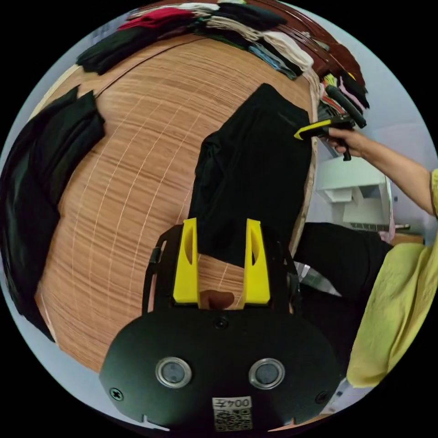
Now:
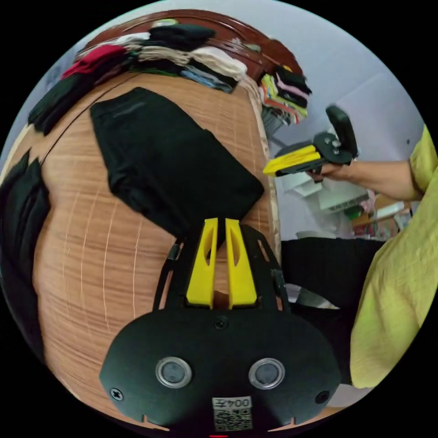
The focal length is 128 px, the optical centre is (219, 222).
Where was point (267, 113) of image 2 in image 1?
[322, 109]
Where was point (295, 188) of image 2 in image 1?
[327, 191]
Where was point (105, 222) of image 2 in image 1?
[164, 159]
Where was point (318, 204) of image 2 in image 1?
[342, 214]
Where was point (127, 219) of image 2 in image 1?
[186, 161]
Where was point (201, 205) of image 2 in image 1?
[254, 169]
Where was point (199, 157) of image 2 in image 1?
[260, 129]
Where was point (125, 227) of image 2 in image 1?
[183, 168]
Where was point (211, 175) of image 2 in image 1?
[267, 148]
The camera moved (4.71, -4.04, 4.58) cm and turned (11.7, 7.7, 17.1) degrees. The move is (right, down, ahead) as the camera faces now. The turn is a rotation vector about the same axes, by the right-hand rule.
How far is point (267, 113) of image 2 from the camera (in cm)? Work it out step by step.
Same point in image 1: (322, 109)
Lens distortion: too large to triangulate
Estimated depth ≈ 79.8 cm
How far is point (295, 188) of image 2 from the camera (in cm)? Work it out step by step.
Same point in image 1: (327, 191)
Lens distortion: too large to triangulate
Estimated depth ≈ 122.7 cm
